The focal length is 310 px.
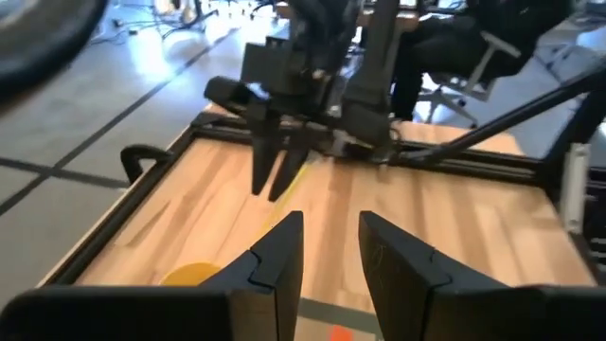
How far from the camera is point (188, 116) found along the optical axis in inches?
93.71

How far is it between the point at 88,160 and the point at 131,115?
0.587 metres

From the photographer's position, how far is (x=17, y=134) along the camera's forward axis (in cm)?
216.0

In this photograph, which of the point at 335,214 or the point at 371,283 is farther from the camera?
the point at 335,214

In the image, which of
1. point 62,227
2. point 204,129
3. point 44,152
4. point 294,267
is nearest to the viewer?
point 294,267

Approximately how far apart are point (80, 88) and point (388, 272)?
11.248 ft

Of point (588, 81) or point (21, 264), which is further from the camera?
point (21, 264)

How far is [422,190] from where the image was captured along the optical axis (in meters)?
0.576

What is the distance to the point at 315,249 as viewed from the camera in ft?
1.549

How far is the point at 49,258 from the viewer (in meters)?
1.388

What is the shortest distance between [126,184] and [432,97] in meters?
2.163

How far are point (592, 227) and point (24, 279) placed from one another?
1939 millimetres

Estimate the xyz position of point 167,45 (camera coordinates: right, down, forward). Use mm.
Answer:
(-1607, -1487, 3549)

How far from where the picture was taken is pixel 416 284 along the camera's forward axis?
0.064m

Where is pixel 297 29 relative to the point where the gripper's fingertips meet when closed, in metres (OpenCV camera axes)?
(-0.016, -0.136, 0.139)

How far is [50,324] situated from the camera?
0.036 m

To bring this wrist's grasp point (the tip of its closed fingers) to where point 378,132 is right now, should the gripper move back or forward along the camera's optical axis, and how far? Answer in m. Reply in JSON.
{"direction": "forward", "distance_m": 0.149}

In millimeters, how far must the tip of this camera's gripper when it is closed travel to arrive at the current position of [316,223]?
409

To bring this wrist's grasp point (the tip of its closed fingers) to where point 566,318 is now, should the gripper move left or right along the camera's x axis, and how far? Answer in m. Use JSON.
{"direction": "right", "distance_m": 0.021}

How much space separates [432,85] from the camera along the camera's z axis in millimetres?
2270

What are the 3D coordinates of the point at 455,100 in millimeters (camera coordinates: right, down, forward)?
(1183, -569, 2390)

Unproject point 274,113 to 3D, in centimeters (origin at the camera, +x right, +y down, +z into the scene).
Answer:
(-2.9, -5.6, 28.6)

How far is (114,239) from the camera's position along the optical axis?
47.9cm

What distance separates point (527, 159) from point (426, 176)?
0.213 m

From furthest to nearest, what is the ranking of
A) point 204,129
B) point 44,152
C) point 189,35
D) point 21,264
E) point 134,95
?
point 189,35, point 134,95, point 44,152, point 21,264, point 204,129

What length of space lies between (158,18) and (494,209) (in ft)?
15.034

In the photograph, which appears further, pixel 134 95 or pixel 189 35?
pixel 189 35
